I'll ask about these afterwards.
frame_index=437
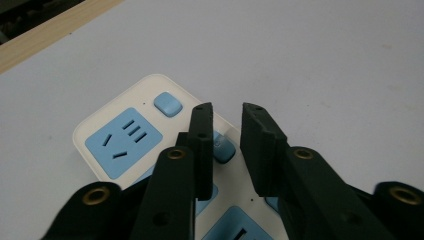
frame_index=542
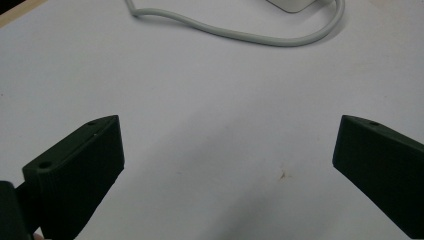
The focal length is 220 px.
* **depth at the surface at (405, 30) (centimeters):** 19
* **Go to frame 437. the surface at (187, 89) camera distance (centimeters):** 17
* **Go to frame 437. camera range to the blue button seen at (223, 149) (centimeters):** 10
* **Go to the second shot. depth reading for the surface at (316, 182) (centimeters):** 15
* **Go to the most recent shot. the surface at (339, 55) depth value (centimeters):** 19
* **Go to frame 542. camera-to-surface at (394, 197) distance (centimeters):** 7
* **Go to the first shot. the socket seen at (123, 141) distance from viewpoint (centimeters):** 12
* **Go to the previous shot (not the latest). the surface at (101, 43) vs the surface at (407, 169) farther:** surface at (101, 43)
